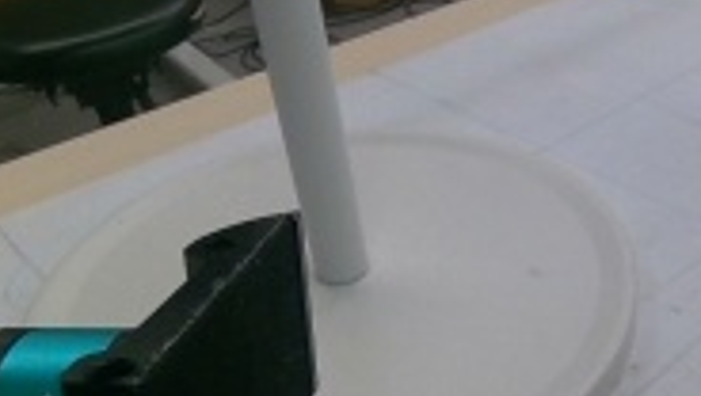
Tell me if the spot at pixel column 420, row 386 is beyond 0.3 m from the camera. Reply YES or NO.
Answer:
NO
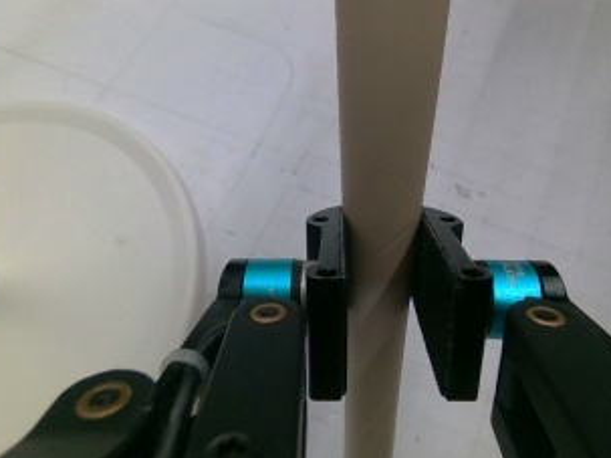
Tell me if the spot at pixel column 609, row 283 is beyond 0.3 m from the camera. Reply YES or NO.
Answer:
NO
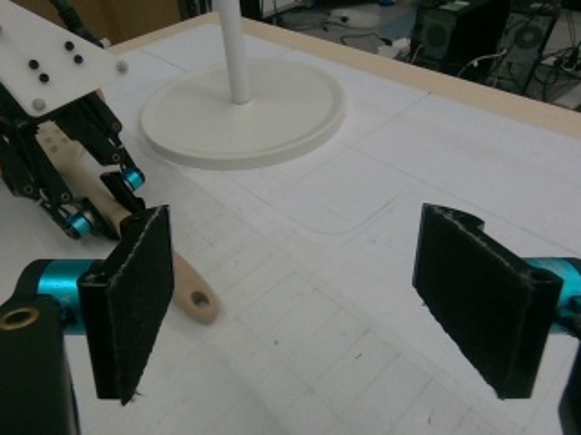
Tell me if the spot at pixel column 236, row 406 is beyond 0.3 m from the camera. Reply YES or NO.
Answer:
NO
